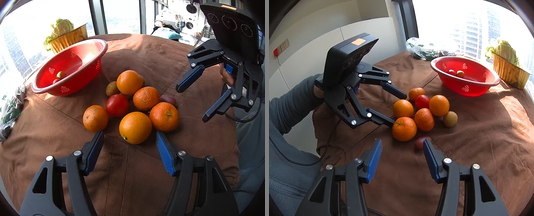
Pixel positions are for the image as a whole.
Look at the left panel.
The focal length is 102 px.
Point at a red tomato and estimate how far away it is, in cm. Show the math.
Position in the image: (117, 105)
Opposite edges: (105, 105), (129, 105)
Apparent size = 129 - 105 = 24 px
Actual size ≈ 3.2 cm
Distance = focal length · actual size / apparent size = 102 · 3.2 / 24 = 13.6 cm
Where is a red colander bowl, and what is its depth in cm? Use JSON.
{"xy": [92, 48], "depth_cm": 22.5}
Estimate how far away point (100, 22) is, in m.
0.609
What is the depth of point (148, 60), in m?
0.230
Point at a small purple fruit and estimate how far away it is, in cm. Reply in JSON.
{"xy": [167, 99], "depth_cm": 14.6}
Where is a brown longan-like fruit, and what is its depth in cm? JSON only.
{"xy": [112, 88], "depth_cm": 15.8}
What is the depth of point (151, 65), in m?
0.214
